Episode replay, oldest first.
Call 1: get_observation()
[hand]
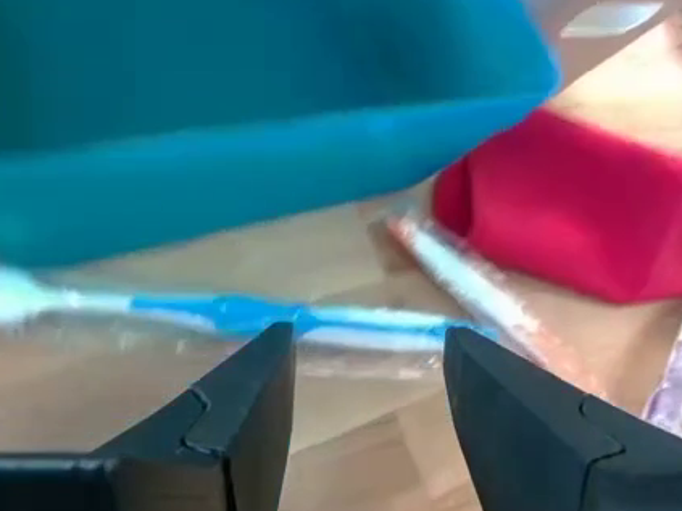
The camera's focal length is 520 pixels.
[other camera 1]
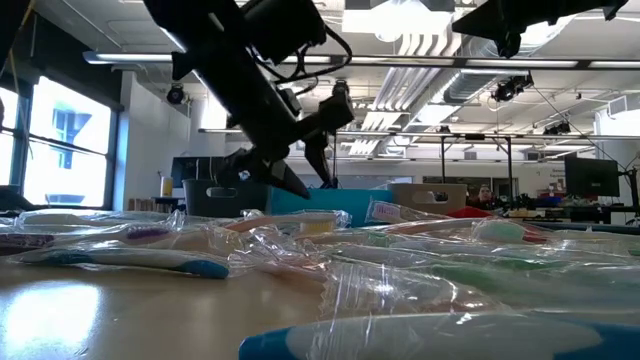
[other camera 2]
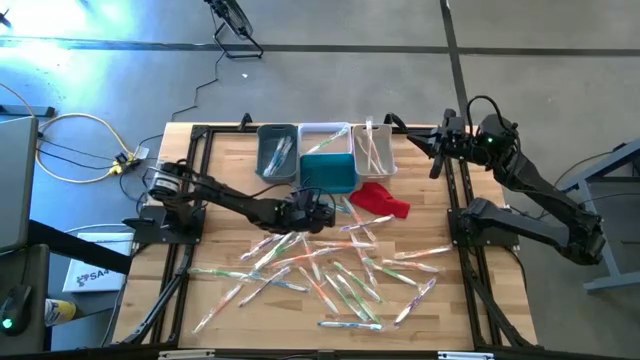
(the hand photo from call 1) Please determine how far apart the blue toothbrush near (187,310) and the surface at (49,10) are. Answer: 12.0 centimeters.
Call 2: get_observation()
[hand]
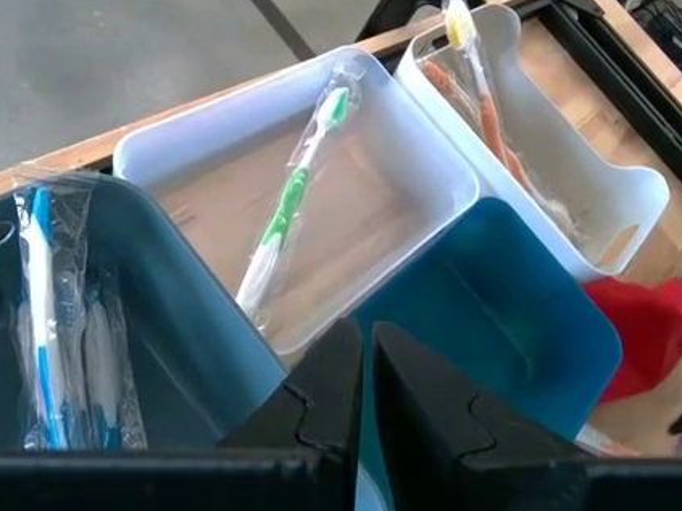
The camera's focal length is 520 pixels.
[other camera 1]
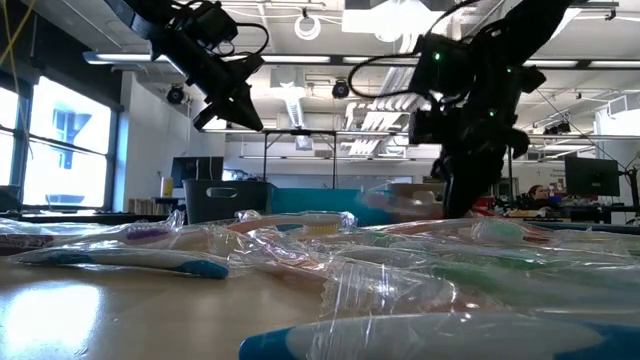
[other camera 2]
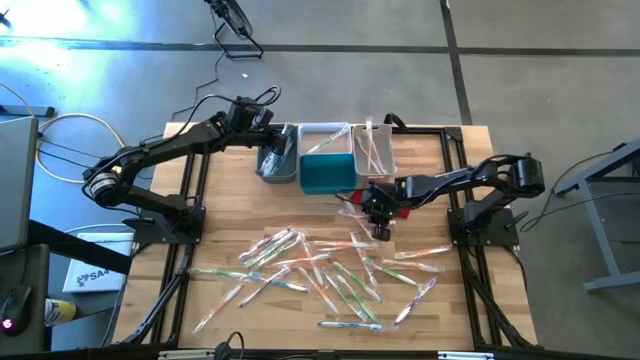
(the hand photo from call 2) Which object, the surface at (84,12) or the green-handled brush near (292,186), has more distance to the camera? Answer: The surface at (84,12).
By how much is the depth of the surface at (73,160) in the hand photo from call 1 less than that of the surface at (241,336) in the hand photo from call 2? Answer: 12.0 centimeters.
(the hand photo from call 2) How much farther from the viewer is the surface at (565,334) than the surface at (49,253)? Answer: 15.3 centimeters.
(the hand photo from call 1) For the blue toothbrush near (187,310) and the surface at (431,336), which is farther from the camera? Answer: The surface at (431,336).
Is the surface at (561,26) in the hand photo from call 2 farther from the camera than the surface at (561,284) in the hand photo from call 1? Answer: Yes.
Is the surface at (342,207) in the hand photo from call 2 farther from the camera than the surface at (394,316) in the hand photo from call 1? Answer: Yes.
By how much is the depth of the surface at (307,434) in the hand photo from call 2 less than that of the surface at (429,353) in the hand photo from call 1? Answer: 12.6 centimeters.
